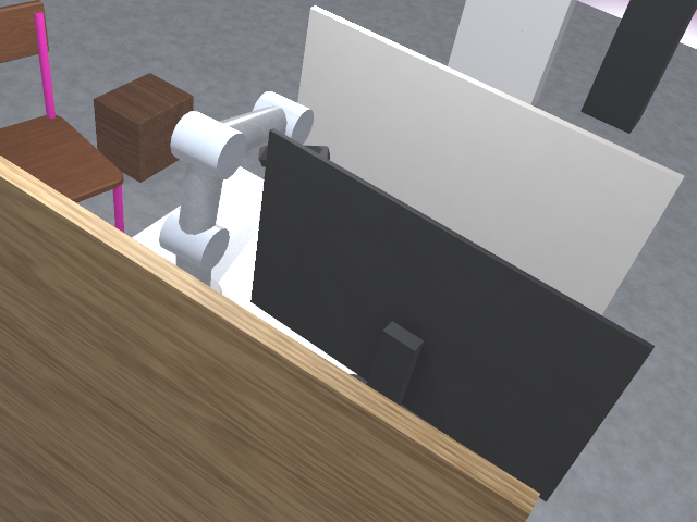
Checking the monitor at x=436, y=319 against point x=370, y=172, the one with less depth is the monitor at x=436, y=319.
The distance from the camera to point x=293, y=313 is 1.19 m.
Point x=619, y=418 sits 2.49 m from the camera.
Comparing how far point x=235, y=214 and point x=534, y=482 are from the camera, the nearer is point x=534, y=482.
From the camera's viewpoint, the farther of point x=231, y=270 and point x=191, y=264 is point x=231, y=270.
